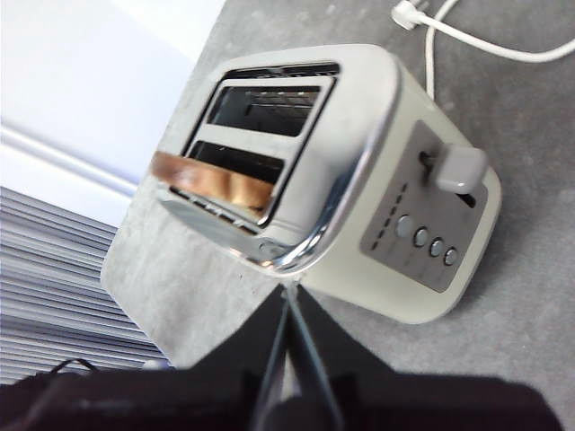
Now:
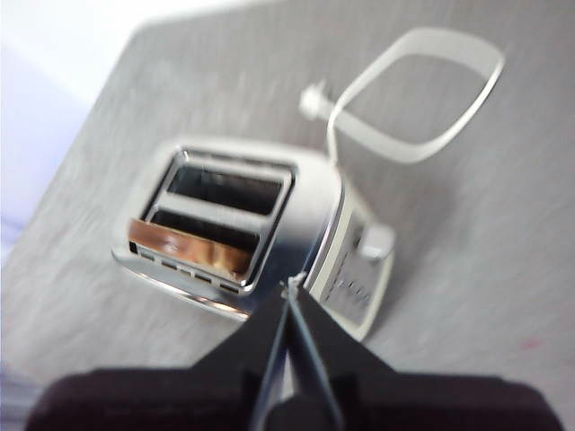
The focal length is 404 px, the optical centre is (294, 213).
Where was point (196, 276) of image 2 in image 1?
[221, 215]
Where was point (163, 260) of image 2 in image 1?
[195, 200]
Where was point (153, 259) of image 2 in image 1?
[188, 199]
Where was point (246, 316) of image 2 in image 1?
[262, 263]
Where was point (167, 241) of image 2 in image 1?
[183, 174]
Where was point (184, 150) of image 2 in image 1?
[228, 74]
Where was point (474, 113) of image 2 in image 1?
out of view
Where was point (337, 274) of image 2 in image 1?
[391, 212]
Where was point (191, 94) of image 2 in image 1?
[280, 34]
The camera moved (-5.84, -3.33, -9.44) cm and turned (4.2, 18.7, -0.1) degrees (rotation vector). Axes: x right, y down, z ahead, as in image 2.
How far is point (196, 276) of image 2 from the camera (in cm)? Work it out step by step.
Match in image 1: (221, 215)
Lens distortion: small
With the camera's turn undone = (221, 215) rotated by (-4.2, -18.7, 0.1) degrees = (70, 247)
Disparity in x = 70 - 196 = -126 px
Pixels from centre = 70 - 294 = -224 px
Depth = (focal length × move right - pixels from centre × move ahead) / disparity = (404 × (-5.84) - (-224) × (-9.44)) / (-126) = (-2359.36 - 2114.56) / (-126) = -4473.92 / (-126) = 35.5 cm
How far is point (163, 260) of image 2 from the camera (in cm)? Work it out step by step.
Match in image 1: (195, 200)
Lens distortion: small
With the camera's turn undone = (195, 200) rotated by (-4.2, -18.7, 0.1) degrees = (37, 230)
Disparity in x = 37 - 163 = -126 px
Pixels from centre = 37 - 294 = -257 px
Depth = (focal length × move right - pixels from centre × move ahead) / disparity = (404 × (-5.84) - (-257) × (-9.44)) / (-126) = (-2359.36 - 2426.08) / (-126) = -4785.44 / (-126) = 38.0 cm
